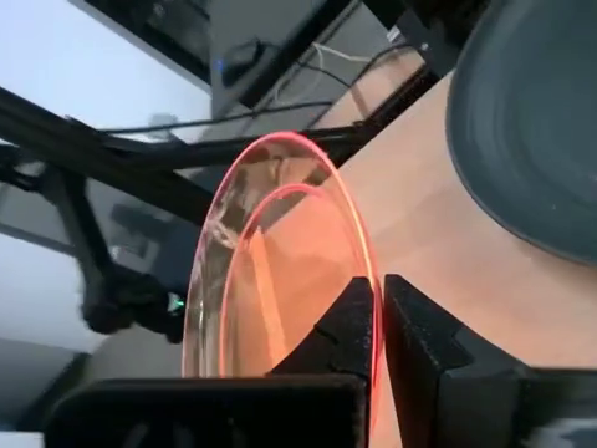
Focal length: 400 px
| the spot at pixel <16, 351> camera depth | 3.502 metres |
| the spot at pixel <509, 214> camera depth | 0.158 metres |
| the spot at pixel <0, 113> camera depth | 0.383 metres |
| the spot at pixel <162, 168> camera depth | 0.449 metres |
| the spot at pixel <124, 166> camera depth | 0.438 metres |
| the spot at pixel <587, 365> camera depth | 0.141 metres |
